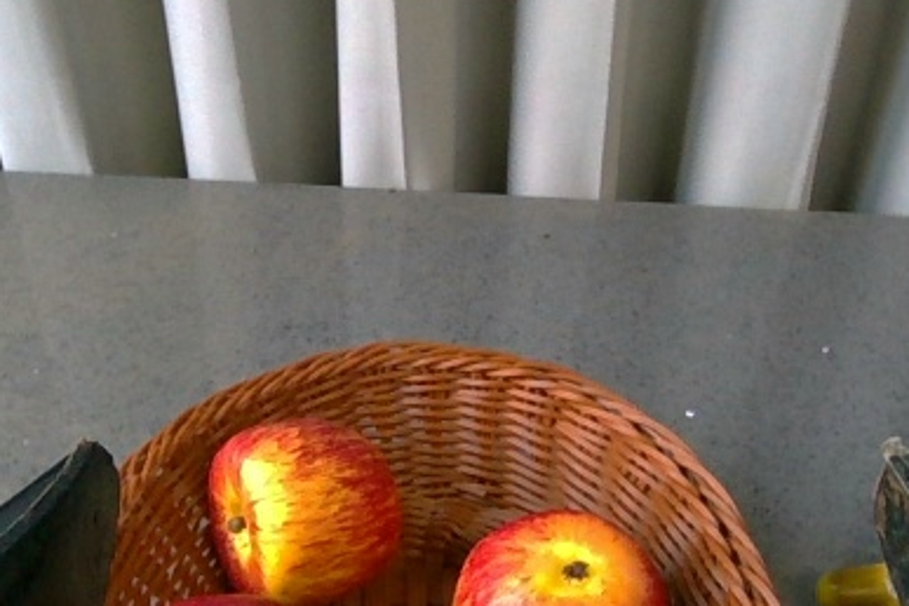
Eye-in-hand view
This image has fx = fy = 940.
What's the approach distance from the fingertips to the wicker basket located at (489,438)?
23 cm
Do I correct left or right to get aligned with the wicker basket?
right
